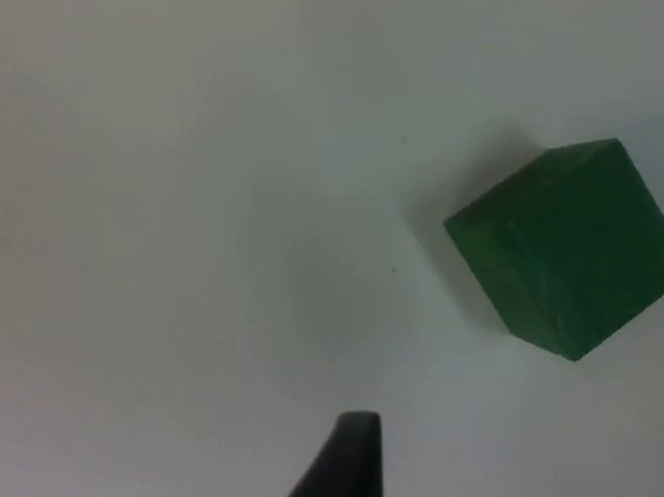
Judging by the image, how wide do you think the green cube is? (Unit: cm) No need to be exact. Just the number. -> 6
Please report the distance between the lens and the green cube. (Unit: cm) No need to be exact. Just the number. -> 23
